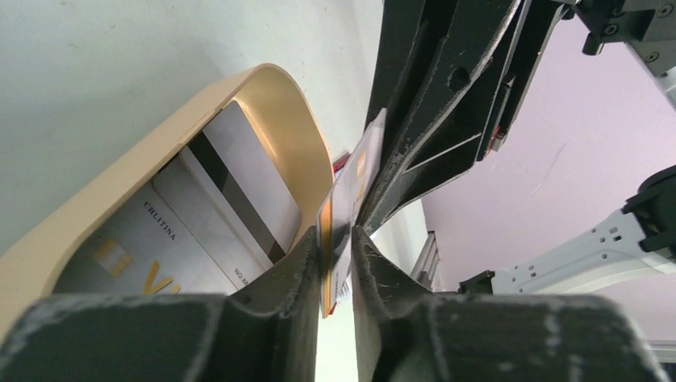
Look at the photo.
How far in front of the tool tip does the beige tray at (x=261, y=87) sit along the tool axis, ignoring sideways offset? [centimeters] 9.8
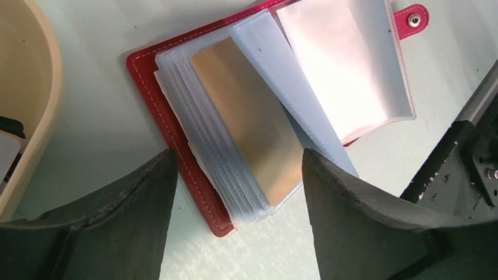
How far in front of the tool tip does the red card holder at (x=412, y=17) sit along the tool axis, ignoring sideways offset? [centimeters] 11.9
